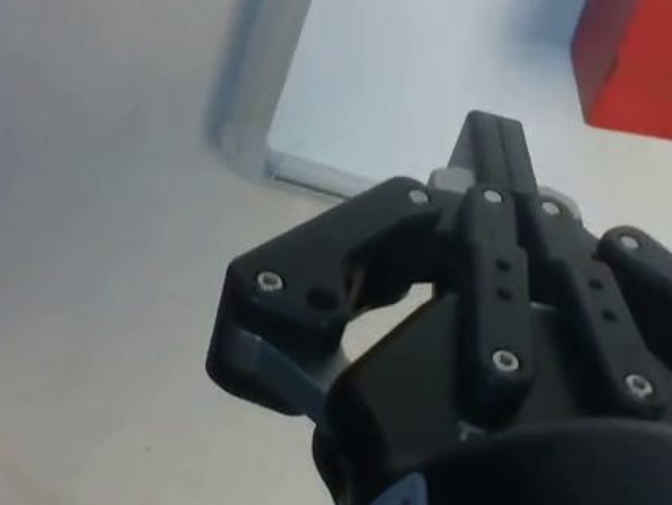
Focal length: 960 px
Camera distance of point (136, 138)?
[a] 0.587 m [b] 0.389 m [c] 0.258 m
b
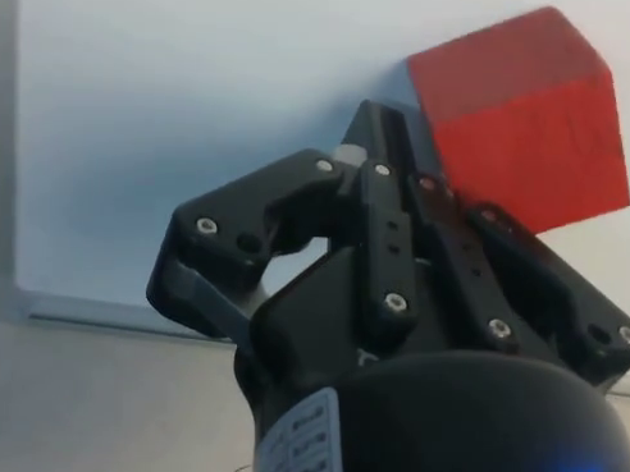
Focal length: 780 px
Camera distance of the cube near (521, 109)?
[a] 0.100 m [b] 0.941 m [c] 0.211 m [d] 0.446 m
c
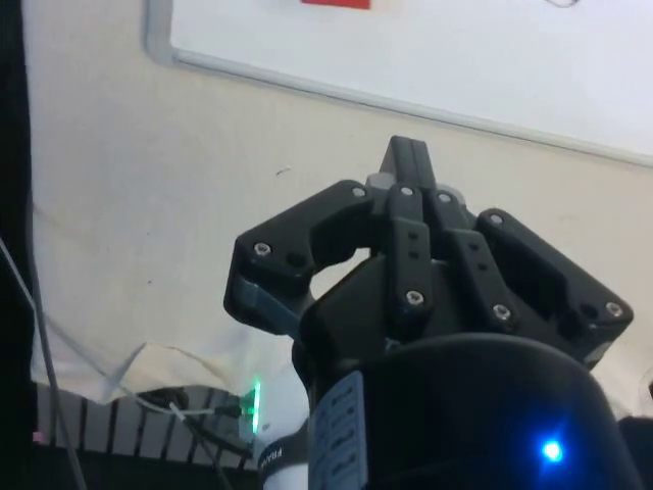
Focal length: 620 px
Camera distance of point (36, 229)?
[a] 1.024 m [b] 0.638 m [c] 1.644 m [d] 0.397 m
b
